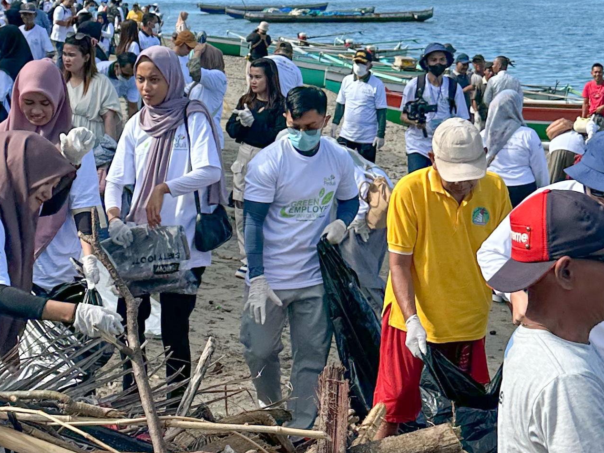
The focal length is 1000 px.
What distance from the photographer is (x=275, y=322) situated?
5.06 m

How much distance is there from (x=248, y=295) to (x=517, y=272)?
317 centimetres

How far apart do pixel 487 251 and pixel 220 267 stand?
598 centimetres

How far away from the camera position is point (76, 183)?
4.76 m

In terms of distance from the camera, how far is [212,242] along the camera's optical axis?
17.3ft

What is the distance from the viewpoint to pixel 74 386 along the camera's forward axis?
294cm

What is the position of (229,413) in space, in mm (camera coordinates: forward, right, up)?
(4269, -312, -799)

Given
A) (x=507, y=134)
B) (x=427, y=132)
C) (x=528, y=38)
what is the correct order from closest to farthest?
1. (x=507, y=134)
2. (x=427, y=132)
3. (x=528, y=38)

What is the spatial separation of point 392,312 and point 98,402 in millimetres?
1870

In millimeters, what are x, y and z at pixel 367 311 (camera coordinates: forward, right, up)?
(4937, 324, -422)

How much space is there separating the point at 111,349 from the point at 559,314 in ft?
5.35

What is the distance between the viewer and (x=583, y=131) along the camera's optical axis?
32.0 ft

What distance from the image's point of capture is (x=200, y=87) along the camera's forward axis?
9.66 meters

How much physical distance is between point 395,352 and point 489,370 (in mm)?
2792

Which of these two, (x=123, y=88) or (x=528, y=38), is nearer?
(x=123, y=88)

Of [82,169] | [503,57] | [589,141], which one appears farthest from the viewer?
[503,57]

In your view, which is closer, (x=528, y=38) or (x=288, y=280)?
(x=288, y=280)

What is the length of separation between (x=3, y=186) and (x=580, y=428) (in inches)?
83.6

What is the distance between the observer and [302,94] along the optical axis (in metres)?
5.13

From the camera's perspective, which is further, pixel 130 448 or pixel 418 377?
pixel 418 377

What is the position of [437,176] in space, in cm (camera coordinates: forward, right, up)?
(452, 62, 23)

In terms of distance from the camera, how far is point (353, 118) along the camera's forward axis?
11377 millimetres

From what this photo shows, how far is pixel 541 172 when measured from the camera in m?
7.74
